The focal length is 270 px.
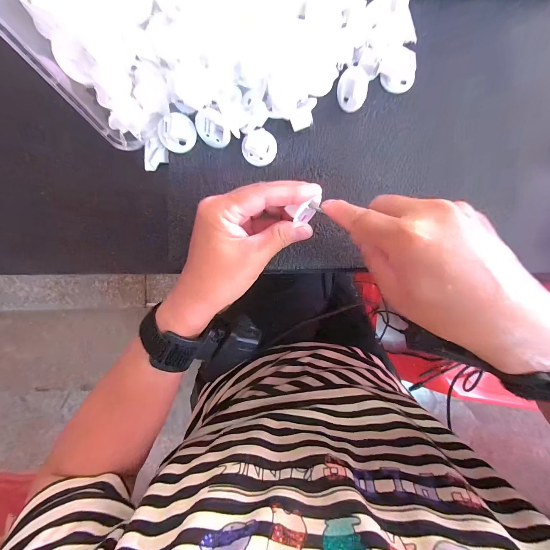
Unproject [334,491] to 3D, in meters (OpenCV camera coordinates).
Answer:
(0.042, 0.154, 0.188)

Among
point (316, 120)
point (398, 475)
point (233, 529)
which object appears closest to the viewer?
point (233, 529)

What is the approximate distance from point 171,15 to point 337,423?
382mm

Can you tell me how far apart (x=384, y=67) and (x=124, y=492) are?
1.496ft

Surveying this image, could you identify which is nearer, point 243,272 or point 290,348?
point 243,272

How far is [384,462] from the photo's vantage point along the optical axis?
0.21 meters

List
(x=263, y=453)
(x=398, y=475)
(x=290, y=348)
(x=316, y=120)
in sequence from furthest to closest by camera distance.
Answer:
(x=290, y=348) > (x=316, y=120) > (x=263, y=453) > (x=398, y=475)

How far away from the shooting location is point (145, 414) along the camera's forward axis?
0.764ft

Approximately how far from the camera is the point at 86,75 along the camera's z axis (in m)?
0.20

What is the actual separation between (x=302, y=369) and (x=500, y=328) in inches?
9.00

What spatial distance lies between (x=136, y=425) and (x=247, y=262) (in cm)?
17.5

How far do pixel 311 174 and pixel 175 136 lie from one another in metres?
0.13

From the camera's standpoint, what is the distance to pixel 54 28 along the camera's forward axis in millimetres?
185

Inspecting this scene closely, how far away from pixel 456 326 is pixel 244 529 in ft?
0.61

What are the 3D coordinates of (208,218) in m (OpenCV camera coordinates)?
(-0.049, -0.042, 0.194)

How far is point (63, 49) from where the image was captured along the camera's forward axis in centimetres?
19.0

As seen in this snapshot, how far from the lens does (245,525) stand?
6.78 inches

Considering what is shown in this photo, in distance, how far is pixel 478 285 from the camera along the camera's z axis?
14.7 centimetres

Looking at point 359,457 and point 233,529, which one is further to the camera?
point 359,457

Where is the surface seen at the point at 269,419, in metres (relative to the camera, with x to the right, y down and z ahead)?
(-0.005, 0.145, 0.267)

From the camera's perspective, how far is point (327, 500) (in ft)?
0.60

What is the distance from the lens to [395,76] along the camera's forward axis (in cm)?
25.6

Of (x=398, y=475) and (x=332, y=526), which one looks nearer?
(x=332, y=526)
